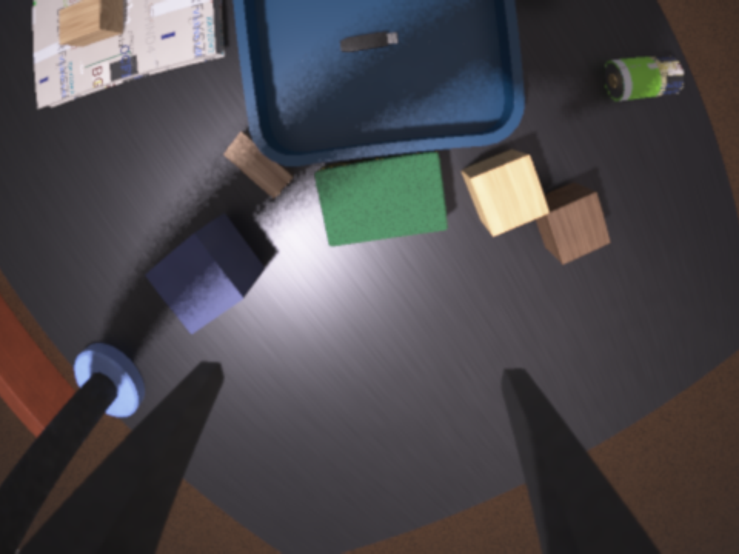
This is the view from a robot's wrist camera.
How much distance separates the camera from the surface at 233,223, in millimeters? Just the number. 345
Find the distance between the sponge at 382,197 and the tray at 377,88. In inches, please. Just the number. 3.3
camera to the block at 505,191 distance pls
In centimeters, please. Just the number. 27.9
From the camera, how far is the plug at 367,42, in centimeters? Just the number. 27.8
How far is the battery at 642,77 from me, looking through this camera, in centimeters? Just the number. 24.8
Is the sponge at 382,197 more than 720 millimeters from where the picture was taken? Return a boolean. false
